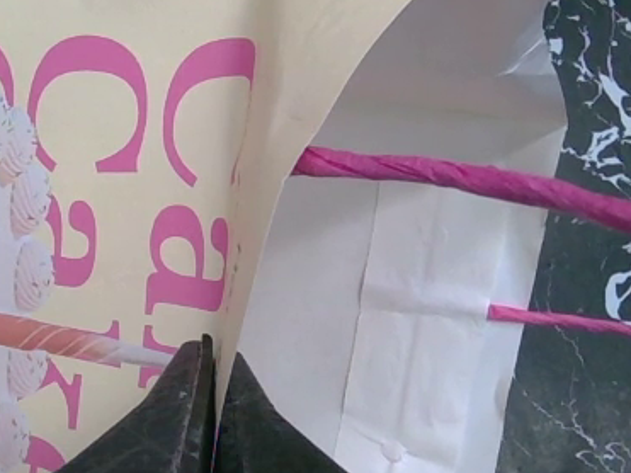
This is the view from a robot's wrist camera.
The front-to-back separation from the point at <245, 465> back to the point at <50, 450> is 3 inches.
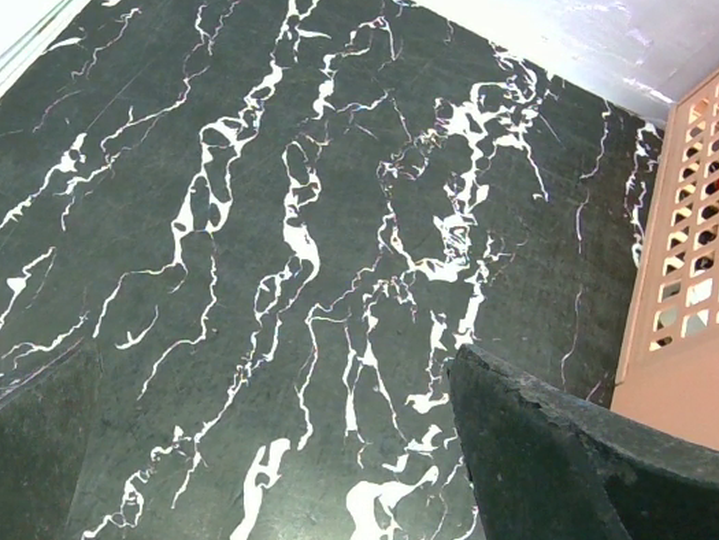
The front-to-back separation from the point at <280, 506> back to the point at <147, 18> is 4 inches.
